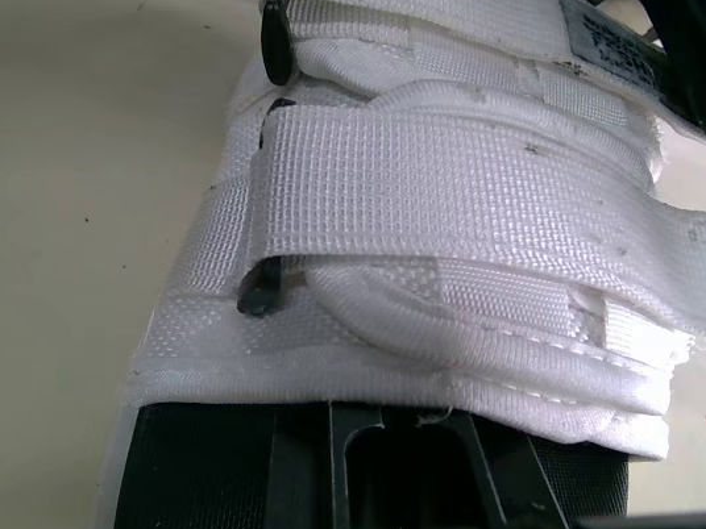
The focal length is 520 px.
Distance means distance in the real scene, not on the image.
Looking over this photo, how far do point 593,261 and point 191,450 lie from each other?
0.062 meters

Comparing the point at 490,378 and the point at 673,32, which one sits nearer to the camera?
the point at 490,378

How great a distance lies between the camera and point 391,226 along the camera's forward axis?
0.066 meters

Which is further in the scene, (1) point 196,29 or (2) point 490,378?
(1) point 196,29

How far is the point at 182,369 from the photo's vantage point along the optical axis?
0.072 metres

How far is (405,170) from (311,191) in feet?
0.042

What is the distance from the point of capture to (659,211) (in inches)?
3.49

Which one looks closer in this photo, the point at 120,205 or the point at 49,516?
the point at 49,516

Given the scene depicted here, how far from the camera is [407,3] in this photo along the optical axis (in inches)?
3.32

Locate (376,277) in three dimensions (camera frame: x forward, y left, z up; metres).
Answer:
(0.065, -0.003, -0.002)

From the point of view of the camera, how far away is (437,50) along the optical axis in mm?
86

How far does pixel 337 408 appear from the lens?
0.065 meters

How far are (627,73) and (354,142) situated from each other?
5.7 centimetres

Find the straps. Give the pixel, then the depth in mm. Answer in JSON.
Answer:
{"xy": [459, 198], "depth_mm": 68}

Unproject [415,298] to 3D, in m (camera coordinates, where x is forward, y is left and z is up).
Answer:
(0.063, -0.008, -0.004)

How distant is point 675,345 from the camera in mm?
80

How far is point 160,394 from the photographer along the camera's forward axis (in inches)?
2.86
